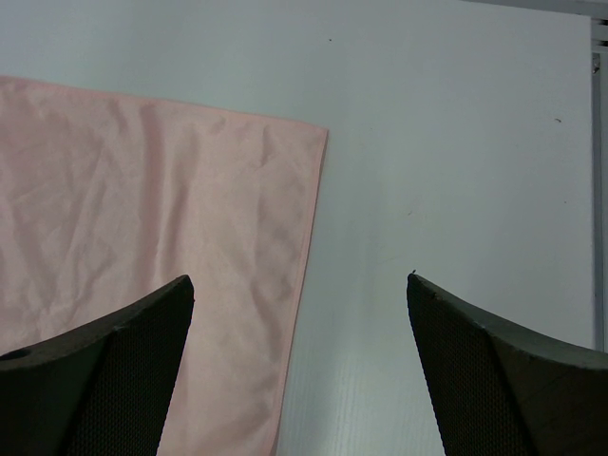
[INFO] pixel (222, 15) / pixel (427, 266) distance (mm): 356
[INFO] depth reading for pixel (234, 411) (mm): 330
[INFO] farther target (pixel (567, 361), pixel (427, 266)): pixel (427, 266)
